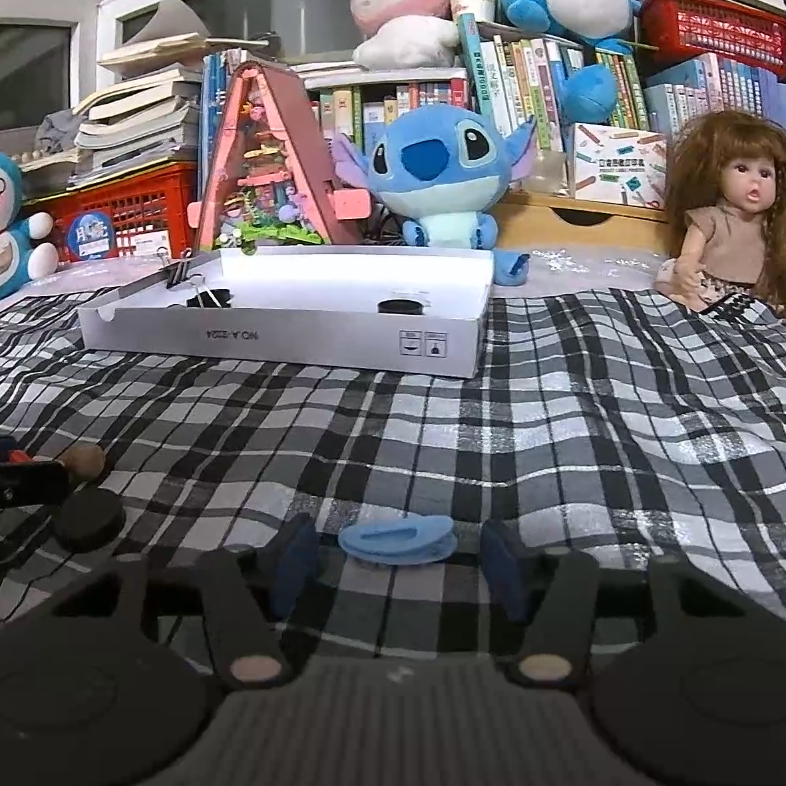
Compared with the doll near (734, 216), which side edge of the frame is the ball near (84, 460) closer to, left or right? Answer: left
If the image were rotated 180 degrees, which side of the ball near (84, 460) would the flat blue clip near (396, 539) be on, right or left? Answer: left
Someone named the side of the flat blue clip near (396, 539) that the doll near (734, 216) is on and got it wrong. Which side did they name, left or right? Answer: left
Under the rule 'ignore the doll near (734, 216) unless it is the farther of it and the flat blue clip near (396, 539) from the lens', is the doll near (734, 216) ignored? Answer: no
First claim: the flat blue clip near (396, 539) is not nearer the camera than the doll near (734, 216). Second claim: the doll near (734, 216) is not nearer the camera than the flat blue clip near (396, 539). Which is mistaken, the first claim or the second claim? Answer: the first claim
